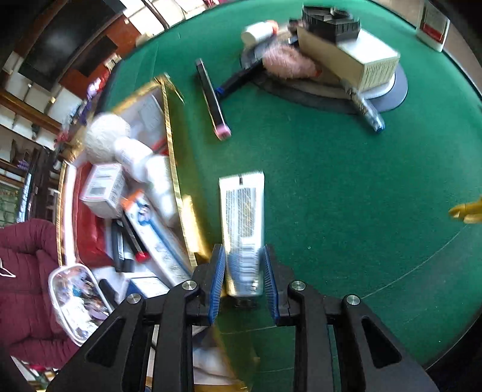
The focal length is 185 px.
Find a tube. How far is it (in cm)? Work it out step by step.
Pixel: (242, 227)
Edge pixels: (222, 237), (263, 235)
Span in pixels = √((263 - 222)² + (237 - 235)²) = 41 px
True span ≈ 2.7 cm
Depth = focal length × true span / span in pixels = 185 × 2.7 / 41 = 12.2 cm
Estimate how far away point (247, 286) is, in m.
0.112
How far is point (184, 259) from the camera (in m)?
0.129
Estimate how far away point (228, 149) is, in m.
0.152
